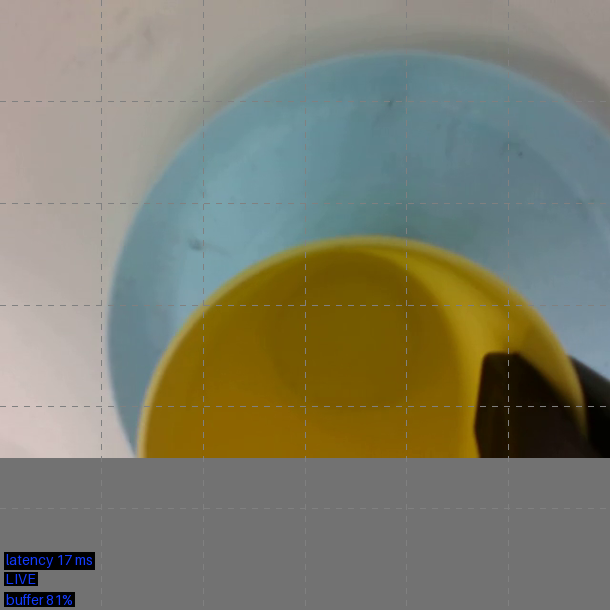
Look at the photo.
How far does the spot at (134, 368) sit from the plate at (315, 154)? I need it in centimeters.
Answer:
11.1 centimetres
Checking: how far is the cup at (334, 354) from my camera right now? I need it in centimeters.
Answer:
21.3 centimetres
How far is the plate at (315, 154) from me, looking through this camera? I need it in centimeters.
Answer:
21.1 centimetres
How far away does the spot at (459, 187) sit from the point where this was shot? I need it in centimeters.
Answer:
20.7 centimetres
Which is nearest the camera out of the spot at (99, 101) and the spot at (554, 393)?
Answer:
the spot at (554, 393)
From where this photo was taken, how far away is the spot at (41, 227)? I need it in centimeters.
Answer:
23.3 centimetres
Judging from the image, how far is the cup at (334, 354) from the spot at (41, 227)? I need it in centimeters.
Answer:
12.7 centimetres
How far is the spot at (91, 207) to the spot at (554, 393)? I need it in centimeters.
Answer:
18.5 centimetres
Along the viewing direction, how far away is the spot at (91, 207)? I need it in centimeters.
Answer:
22.9 centimetres
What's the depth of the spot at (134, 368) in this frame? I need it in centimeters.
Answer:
23.0 centimetres
